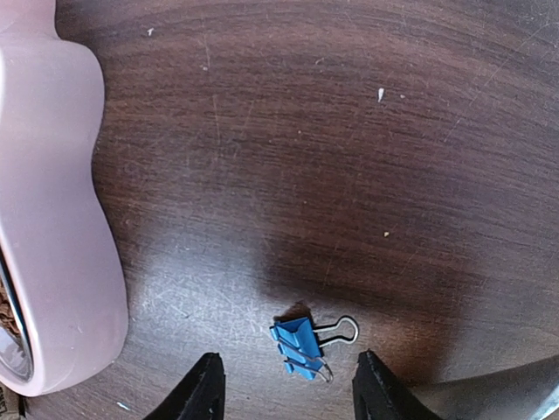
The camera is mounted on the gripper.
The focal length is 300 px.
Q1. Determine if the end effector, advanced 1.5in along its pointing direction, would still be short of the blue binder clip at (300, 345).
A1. No.

